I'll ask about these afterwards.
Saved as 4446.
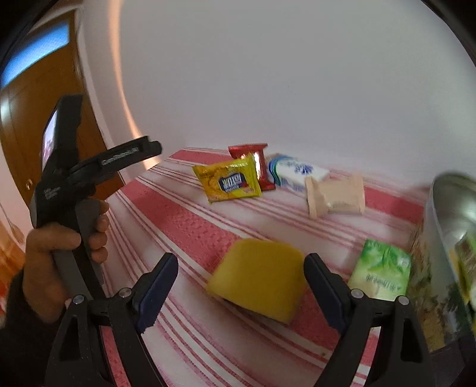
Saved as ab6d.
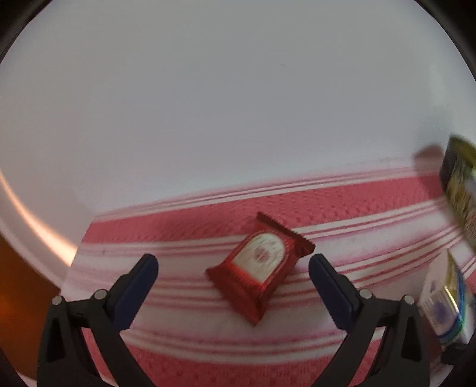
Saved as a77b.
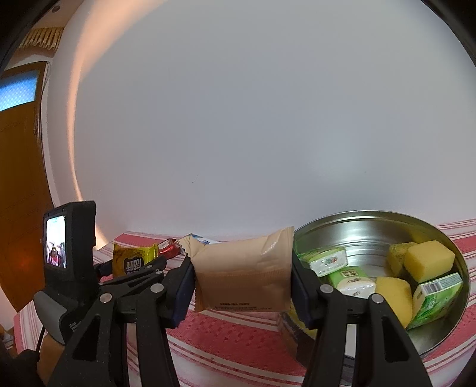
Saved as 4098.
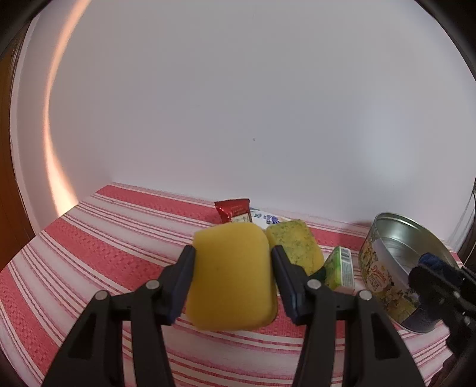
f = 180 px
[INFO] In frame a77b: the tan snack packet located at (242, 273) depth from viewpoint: 3.6 inches
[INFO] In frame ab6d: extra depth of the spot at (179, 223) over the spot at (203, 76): 2.8 inches
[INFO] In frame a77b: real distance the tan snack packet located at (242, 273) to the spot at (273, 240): 0.9 inches
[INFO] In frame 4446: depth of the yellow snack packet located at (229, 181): 10.9 inches
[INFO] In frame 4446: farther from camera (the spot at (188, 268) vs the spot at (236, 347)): the spot at (188, 268)
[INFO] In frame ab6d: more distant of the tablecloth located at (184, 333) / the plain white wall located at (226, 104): the plain white wall
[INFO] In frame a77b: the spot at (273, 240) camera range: 3.7 inches
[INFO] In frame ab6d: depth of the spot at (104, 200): 10.3 inches
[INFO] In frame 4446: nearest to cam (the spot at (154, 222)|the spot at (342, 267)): the spot at (342, 267)
